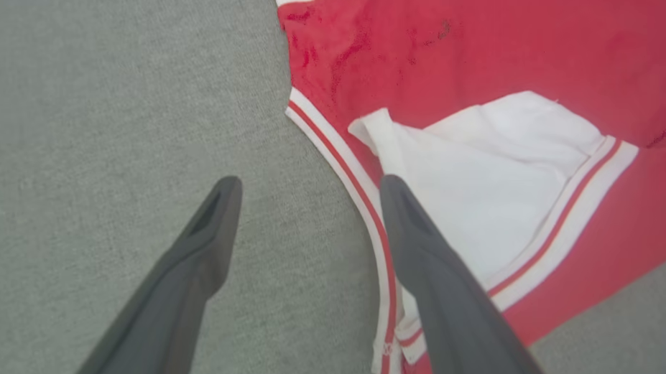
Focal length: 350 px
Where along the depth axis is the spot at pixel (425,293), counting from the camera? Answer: 0.08 m
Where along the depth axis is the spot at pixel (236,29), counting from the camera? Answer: 0.22 m
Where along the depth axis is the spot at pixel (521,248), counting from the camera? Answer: 0.19 m
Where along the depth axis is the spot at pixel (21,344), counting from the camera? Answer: 0.18 m
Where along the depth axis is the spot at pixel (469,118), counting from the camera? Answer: 0.20 m
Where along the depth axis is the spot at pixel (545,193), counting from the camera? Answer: 0.19 m
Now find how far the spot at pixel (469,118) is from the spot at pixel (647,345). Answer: 0.16 m
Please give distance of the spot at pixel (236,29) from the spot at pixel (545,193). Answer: 0.21 m
